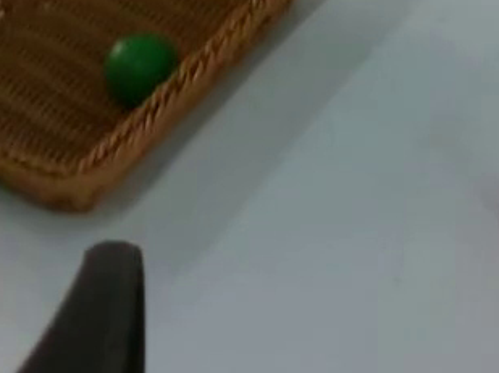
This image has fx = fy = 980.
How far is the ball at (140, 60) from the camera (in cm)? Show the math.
Real size ≈ 4.6 cm
Edges: (110, 92), (164, 37)
Size in pixels = sqrt((164 - 110)^2 + (92 - 37)^2) = 77 px
Depth = focal length * real size / size in pixels = 980 * 4.6 / 77 = 58.5 cm
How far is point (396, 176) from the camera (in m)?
0.565
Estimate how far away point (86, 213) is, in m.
0.550
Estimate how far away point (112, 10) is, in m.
0.661
